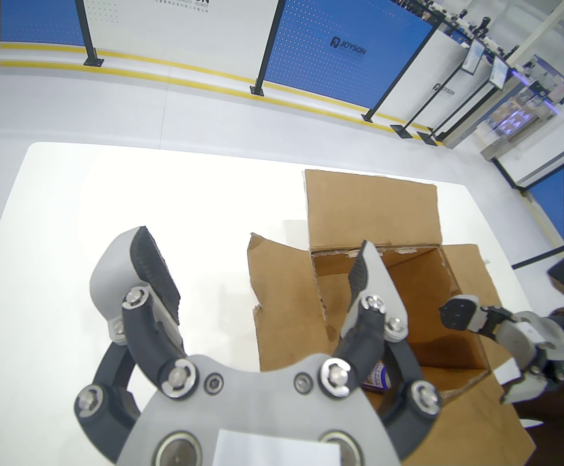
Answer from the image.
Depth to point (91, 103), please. 1.47 meters
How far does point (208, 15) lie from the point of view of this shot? 1.57 meters
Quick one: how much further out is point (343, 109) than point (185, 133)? 0.89 meters
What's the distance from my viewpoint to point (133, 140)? 1.43 meters
